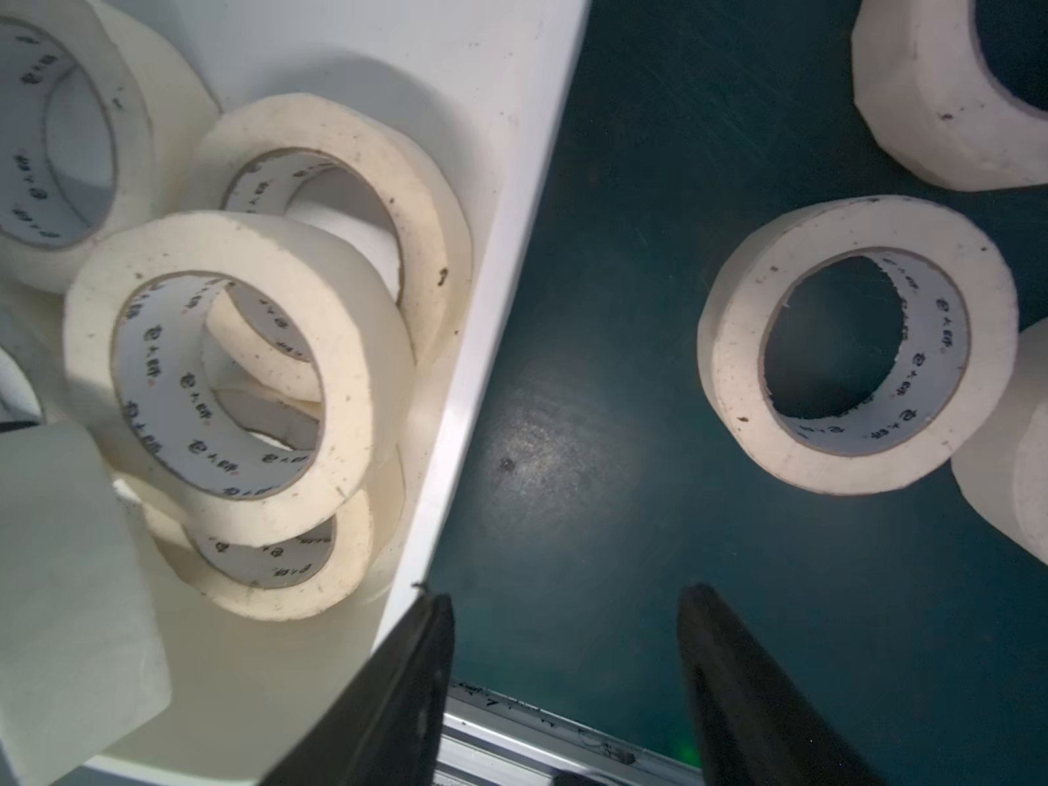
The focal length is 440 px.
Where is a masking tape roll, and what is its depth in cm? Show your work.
Position in the image: (252, 492)
Opposite edges: (135, 476), (339, 239)
Apparent size = √((339 − 135)² + (476 − 239)²) = 313 px
Real size ≈ 11.8 cm
Depth = focal length × real size ÷ apparent size = 440 × 11.8 ÷ 313 = 16.6 cm
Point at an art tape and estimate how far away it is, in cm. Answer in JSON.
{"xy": [946, 121], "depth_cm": 15.8}
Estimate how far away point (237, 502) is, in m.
0.170
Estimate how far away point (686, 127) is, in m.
0.196
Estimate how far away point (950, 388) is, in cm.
18.5
